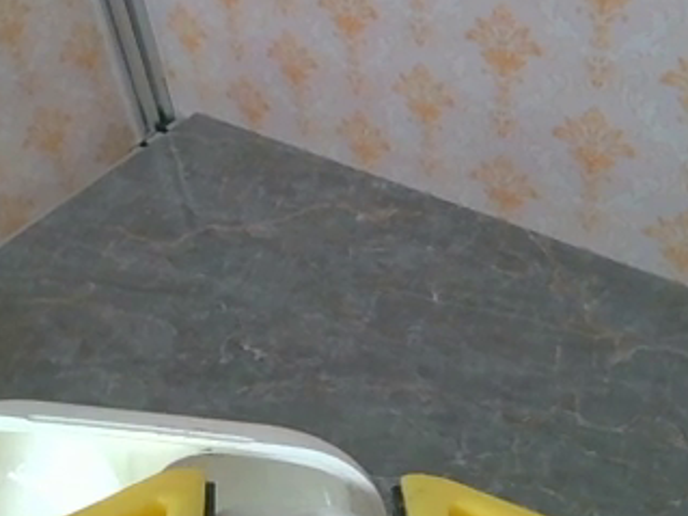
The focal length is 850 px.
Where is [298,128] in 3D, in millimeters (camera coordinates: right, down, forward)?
(-44, -124, 799)

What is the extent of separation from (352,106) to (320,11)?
0.089 meters

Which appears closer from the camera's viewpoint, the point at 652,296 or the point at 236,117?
the point at 652,296

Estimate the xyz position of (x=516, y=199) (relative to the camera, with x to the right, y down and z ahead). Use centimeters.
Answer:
(13.6, -4.7, 67.3)

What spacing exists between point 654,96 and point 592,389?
0.193 meters

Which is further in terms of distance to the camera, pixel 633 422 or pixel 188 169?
pixel 188 169

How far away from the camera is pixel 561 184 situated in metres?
0.635

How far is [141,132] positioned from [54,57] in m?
0.138

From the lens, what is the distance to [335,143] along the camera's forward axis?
778mm

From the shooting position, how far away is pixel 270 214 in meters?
0.740

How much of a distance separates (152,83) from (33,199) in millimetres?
175

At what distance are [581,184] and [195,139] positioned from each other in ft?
1.324

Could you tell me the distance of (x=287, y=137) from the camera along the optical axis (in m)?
0.818

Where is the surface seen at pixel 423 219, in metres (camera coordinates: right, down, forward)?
(0.066, -0.033, 0.708)

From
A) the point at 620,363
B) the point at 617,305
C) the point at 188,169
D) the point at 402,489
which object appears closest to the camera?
the point at 402,489

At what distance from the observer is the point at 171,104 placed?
3.004ft

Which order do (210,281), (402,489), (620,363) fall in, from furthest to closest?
(210,281) > (620,363) > (402,489)

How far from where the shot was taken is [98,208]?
2.558 ft

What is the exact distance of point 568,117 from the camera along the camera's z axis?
595 millimetres

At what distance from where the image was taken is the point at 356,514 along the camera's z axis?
95 mm

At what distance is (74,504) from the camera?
100 millimetres

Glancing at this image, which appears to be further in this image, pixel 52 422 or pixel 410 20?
pixel 410 20

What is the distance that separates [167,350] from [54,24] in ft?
1.239
